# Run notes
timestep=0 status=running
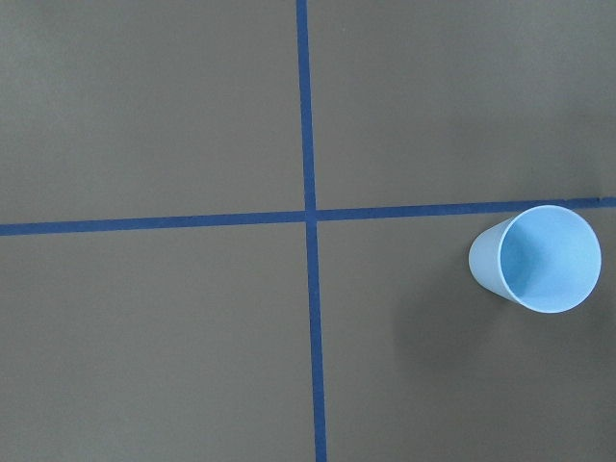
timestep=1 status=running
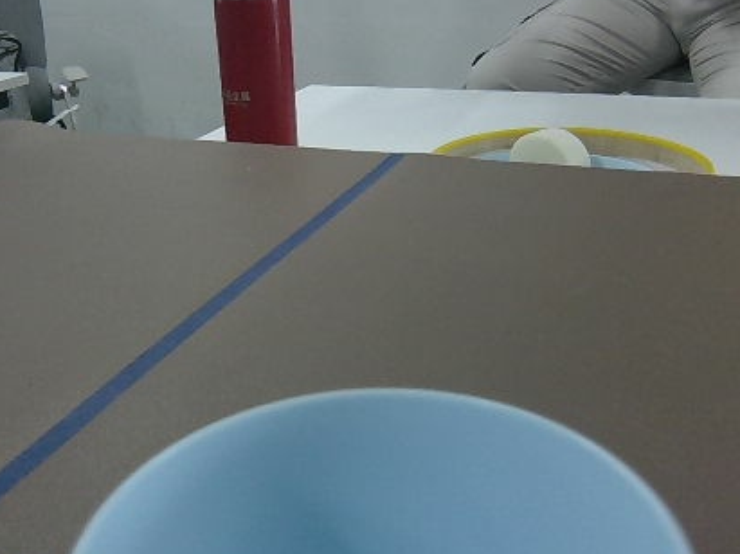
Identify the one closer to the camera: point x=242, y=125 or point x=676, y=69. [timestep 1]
point x=242, y=125
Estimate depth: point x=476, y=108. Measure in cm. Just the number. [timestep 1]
112.3
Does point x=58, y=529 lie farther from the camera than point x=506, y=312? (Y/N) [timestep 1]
N
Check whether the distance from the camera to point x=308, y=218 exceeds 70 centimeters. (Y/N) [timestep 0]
N
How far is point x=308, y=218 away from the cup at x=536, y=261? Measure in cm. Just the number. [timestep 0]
20.4
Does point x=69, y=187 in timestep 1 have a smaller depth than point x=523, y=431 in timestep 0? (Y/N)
N
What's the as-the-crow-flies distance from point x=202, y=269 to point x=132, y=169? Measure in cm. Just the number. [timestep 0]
11.2
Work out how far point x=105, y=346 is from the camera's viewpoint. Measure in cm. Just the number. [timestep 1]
33.6
